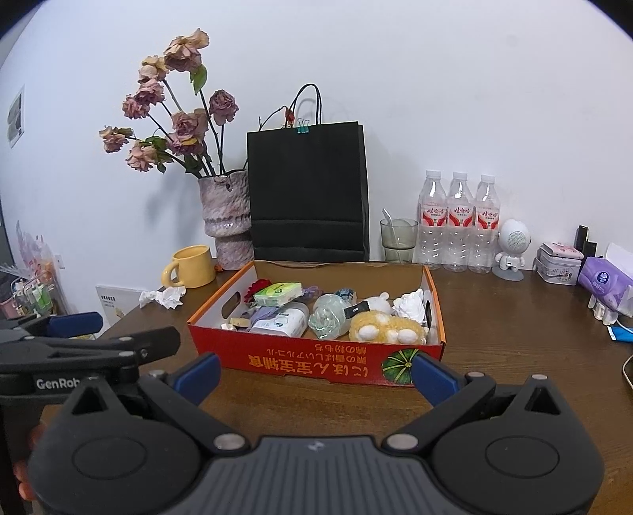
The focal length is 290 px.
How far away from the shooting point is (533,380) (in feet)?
0.240

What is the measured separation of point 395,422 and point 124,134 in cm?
80.1

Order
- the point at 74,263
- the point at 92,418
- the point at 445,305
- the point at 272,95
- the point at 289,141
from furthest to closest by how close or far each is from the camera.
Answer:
the point at 74,263 > the point at 272,95 > the point at 289,141 > the point at 445,305 > the point at 92,418

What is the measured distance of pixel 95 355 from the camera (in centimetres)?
9.6

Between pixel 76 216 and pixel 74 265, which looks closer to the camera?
pixel 76 216

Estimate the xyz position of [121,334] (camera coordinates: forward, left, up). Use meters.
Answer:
(0.485, 0.388, -0.097)

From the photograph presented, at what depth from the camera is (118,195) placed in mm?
861

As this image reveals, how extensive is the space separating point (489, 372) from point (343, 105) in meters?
0.606

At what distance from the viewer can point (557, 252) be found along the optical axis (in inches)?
20.08

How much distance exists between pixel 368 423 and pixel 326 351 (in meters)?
0.096

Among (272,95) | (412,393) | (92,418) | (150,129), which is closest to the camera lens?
(92,418)

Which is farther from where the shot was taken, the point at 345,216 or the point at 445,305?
the point at 345,216

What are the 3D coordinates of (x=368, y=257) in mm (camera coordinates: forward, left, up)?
(663, -117, 64)

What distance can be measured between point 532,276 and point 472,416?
2.301 ft

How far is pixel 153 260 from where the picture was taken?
94.0 cm

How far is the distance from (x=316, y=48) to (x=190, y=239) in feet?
2.161

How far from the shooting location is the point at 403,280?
0.512 metres

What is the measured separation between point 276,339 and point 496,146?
0.616 metres

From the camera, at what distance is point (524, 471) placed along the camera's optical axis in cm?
3.8

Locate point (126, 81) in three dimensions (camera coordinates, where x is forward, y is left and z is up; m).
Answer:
(0.656, 0.649, 0.690)

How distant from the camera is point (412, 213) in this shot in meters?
0.656

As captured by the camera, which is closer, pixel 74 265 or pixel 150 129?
pixel 150 129

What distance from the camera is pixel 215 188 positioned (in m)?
0.618
